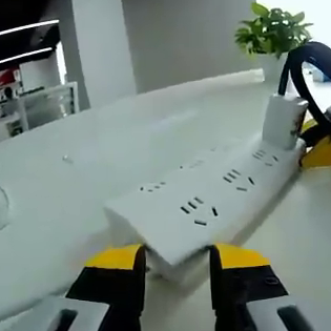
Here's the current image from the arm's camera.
Prompt: How much distance separates the camera from the spot at pixel [187, 97]? I need it in mm. Roughly is fine.
Response: 736 millimeters

Prompt: the depth at the spot at pixel [314, 213]? I need it in mm. Roughly is fine.
Response: 151 millimeters

Prompt: Find the distance between the spot at pixel [51, 275] and the spot at pixel [296, 2]. I need it in mm. Roughly is fine.
Response: 2635 millimeters

Prompt: Taking depth into account, what's the distance between the spot at pixel [60, 28] and the spot at pixel [232, 48]? I need it in mm. Roughly is fine.
Response: 2582 millimeters

